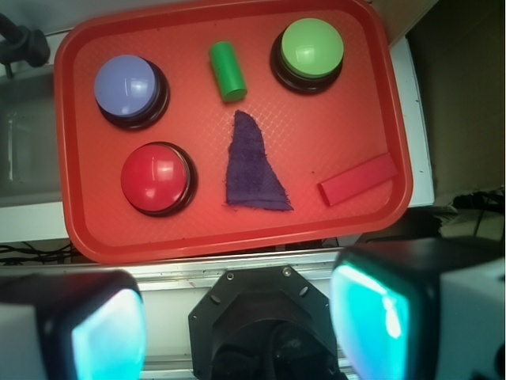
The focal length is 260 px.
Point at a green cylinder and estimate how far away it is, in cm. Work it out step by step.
Position in the image: (227, 70)
Opposite edges: (218, 42), (236, 101)
Size in the image = sqrt((236 - 218)**2 + (101 - 42)**2) = 62 px
True size ~ 6.7 cm
Depth = focal length * true size / size in the image = 260 * 6.7 / 62 = 28.1 cm
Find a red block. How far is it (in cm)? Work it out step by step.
Position in the image: (357, 179)
Opposite edges: (323, 196), (393, 163)
Size in the image = sqrt((393 - 323)**2 + (196 - 163)**2) = 77 px
True size ~ 9.3 cm
Depth = focal length * true size / size in the image = 260 * 9.3 / 77 = 31.4 cm
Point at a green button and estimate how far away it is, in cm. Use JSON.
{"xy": [311, 49], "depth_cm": 28.1}
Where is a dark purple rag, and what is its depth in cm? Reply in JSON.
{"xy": [251, 169], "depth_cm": 29.0}
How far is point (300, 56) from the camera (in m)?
0.28
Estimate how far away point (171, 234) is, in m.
0.30
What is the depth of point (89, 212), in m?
0.30
